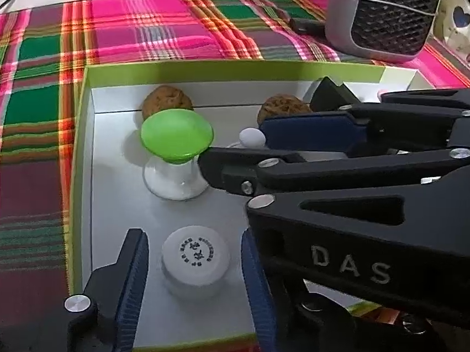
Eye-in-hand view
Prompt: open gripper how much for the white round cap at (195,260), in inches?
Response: 1.0in

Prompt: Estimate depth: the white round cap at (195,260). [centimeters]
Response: 12.2cm

